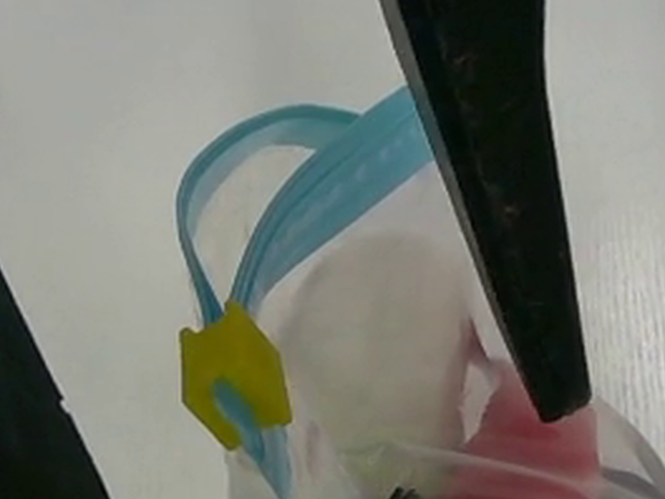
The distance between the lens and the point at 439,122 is 9cm.
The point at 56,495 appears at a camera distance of 11cm.
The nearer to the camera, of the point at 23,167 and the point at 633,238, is the point at 633,238.
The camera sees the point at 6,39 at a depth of 55cm.
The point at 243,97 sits 48cm from the camera.
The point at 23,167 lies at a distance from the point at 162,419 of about 16cm.
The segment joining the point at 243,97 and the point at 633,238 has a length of 20cm.
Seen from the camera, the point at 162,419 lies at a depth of 42cm.
